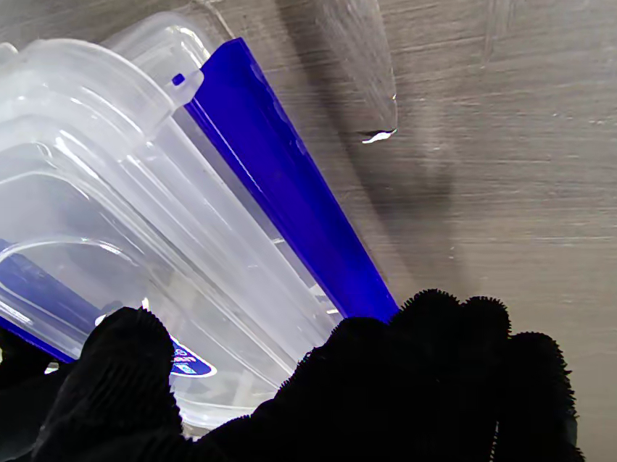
1. Guess how far the spot at <351, 182> is from the lens. Measure in inches. Answer in JSON.
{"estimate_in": 7}
2. Would you say the spot at <498, 140> sits under 4 inches away from the camera? Answer in JSON.
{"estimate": false}
3. how far between the spot at <456, 108> and the spot at <351, 182>
Measure in inches. Answer in JSON.
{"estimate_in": 2}
